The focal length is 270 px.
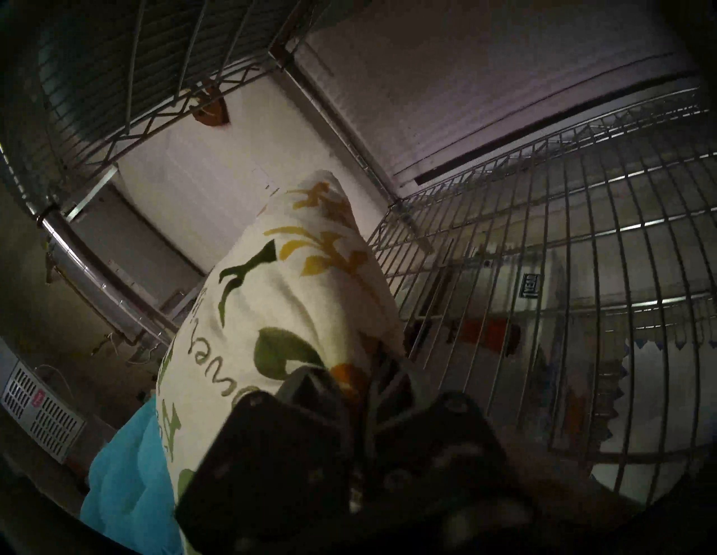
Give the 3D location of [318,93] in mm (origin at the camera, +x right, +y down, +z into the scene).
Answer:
(-64, -312, 452)

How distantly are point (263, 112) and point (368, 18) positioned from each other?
0.324 meters

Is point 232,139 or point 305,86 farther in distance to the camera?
point 232,139

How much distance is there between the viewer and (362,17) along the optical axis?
459 millimetres

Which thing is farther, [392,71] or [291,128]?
[291,128]

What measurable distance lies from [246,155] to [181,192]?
2.115ft

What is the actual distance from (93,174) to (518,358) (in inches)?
18.72

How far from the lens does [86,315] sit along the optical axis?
62.85 inches

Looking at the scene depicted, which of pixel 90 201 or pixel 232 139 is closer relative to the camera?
pixel 232 139

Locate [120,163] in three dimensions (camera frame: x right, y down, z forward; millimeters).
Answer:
(-1337, -616, 1327)

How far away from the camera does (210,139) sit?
80.8 cm

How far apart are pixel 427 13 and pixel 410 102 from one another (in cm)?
17.6

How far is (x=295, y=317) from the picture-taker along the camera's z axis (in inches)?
4.30

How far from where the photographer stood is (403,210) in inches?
21.28

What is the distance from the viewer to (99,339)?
1704 mm

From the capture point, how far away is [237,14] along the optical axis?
0.248 m

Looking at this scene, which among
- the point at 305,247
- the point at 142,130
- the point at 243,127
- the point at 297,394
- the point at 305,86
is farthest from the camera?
the point at 142,130

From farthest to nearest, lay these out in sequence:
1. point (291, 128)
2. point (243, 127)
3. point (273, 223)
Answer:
point (243, 127), point (291, 128), point (273, 223)

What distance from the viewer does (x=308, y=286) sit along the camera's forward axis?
0.356 ft

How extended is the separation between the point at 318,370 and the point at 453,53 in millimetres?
584

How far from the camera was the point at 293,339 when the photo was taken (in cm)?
10.7

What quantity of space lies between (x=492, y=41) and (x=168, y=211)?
1689mm

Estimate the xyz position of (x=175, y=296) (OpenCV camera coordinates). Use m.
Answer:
(-1.154, 0.159, 1.655)
